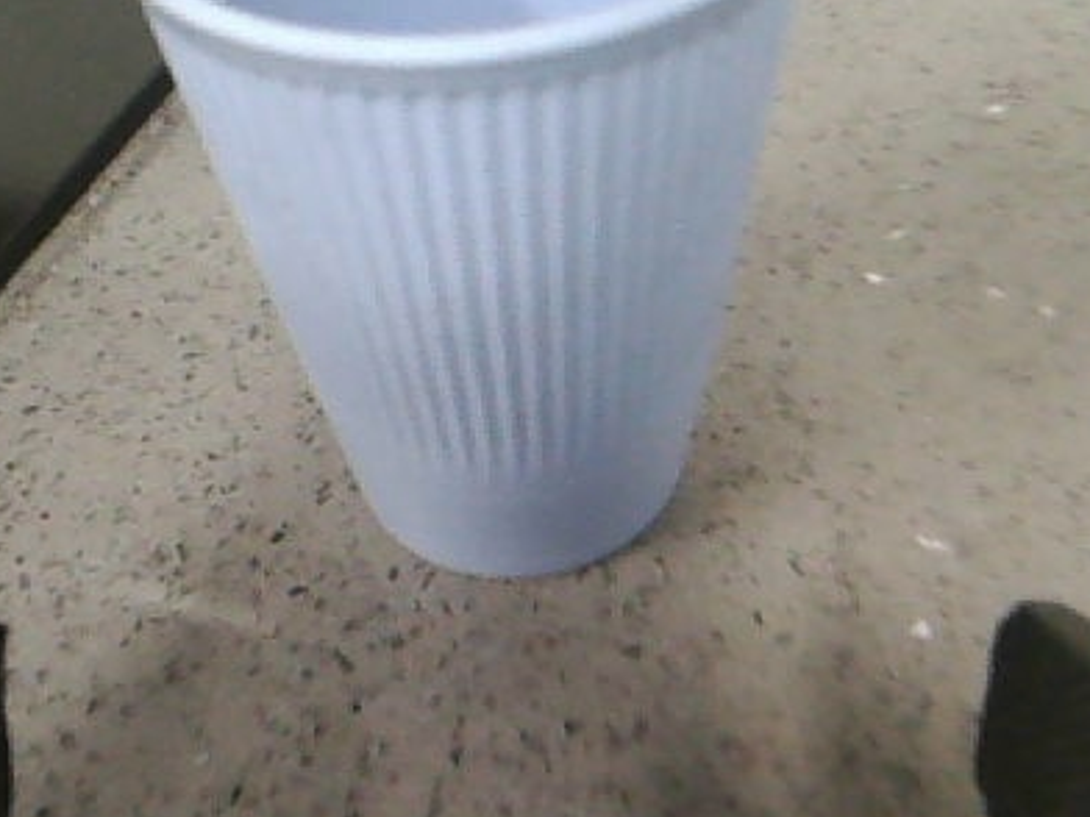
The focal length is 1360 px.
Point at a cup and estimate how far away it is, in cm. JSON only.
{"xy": [390, 79], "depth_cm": 13.1}
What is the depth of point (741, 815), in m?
0.183
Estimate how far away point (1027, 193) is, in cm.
27.0
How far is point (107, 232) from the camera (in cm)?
28.2
